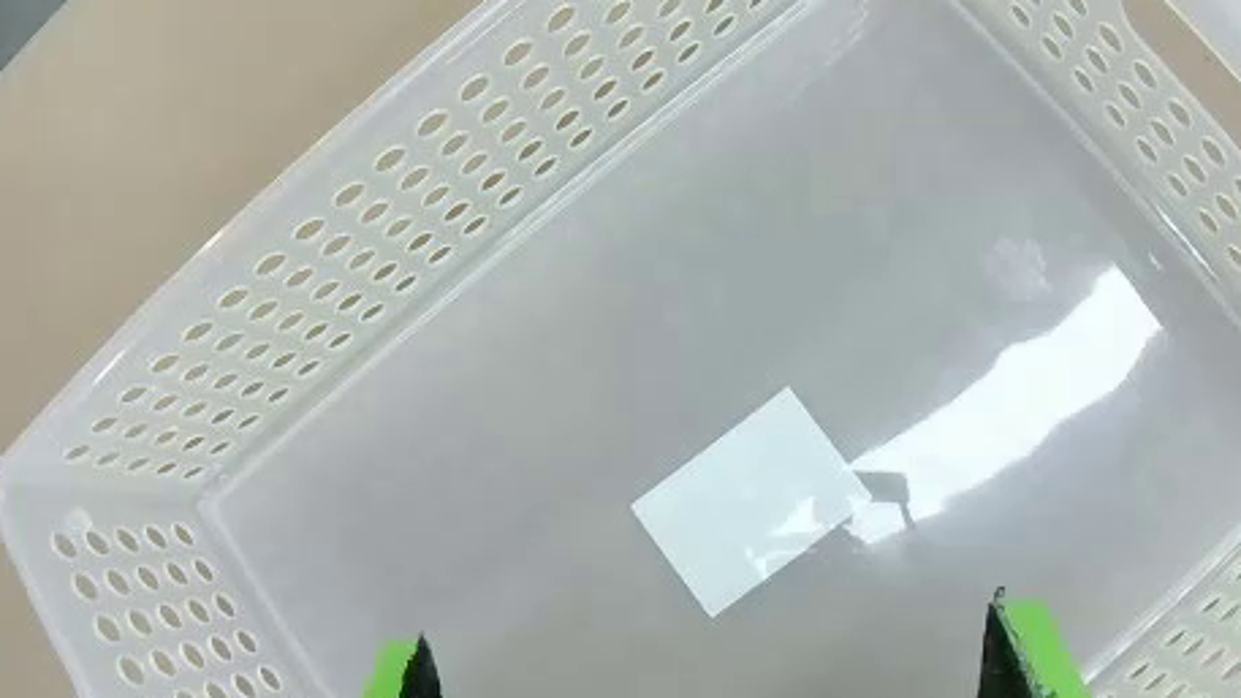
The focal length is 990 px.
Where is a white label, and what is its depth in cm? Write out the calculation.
Pixel: (748, 503)
Edge pixels: (669, 564), (830, 444)
Apparent span = √((830 − 669)² + (564 − 444)²) = 201 px
Actual span ≈ 5.0 cm
Distance = focal length × actual span ÷ apparent span = 990 × 5.0 ÷ 201 = 24.6 cm
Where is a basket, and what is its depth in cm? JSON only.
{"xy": [492, 55], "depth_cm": 20.0}
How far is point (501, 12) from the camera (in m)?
0.191
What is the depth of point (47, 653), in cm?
26.9
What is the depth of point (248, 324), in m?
0.218
